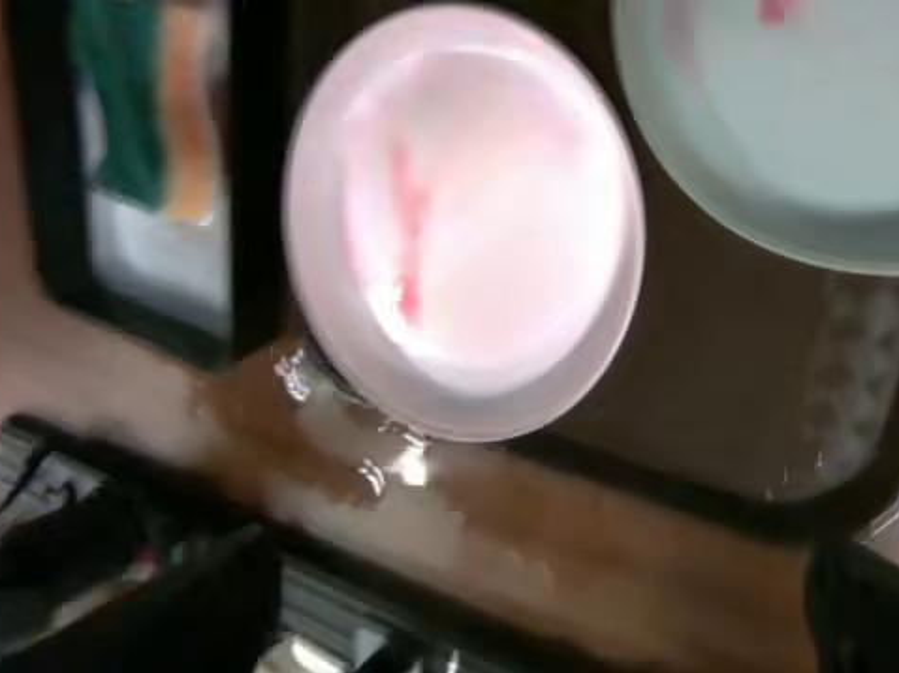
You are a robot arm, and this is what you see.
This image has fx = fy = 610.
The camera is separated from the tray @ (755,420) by 25.2 centimetres.
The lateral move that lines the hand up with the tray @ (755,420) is 8.9 centimetres right.
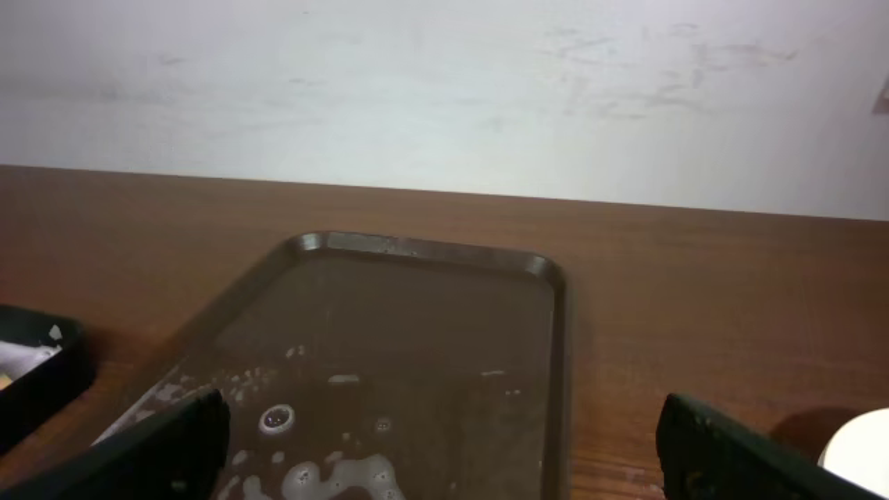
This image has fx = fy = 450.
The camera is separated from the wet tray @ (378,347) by 35.9 centimetres.
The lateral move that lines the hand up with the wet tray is 5.1 centimetres left.
